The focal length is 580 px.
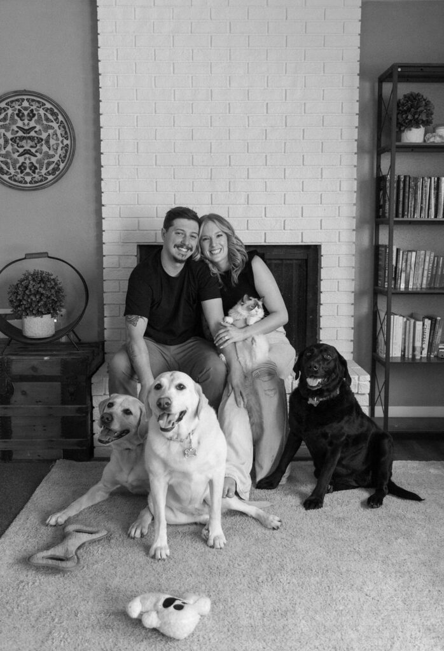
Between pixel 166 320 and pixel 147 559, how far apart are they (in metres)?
1.19

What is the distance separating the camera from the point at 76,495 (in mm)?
2502

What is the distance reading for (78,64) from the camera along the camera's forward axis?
132 inches

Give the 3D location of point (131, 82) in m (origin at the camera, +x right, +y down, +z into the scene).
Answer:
(-0.51, -1.36, 3.26)

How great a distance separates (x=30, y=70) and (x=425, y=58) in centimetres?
230

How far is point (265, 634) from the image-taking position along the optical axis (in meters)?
1.58

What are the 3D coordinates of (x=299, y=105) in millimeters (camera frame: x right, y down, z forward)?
(444, -1255, 3312)

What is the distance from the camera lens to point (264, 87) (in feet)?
10.8

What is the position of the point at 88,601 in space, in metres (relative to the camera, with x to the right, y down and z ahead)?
(-0.40, 0.82, 1.73)

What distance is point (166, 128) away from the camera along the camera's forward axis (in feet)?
10.8

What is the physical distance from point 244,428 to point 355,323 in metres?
1.35

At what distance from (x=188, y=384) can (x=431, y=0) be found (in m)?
2.86

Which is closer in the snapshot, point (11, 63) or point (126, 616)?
point (126, 616)

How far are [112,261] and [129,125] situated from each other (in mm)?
775

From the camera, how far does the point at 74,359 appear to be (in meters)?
2.94

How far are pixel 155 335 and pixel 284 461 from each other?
0.85 metres

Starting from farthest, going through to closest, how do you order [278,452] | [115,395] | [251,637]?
[278,452], [115,395], [251,637]

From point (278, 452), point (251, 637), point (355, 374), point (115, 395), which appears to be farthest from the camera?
point (355, 374)

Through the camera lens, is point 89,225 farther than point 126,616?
Yes

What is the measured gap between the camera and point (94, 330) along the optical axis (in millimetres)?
3559

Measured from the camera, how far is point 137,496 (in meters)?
2.48

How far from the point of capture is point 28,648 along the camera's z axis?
1528mm
